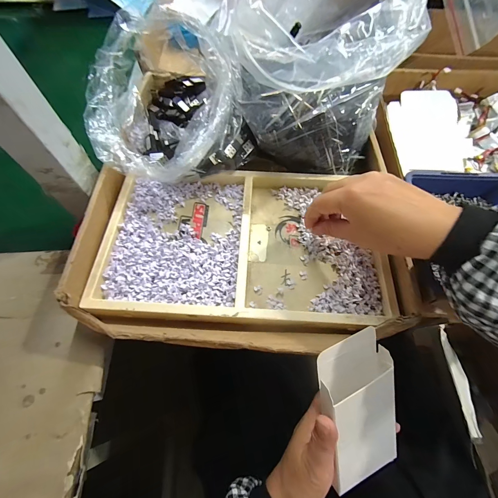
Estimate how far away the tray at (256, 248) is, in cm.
30.9
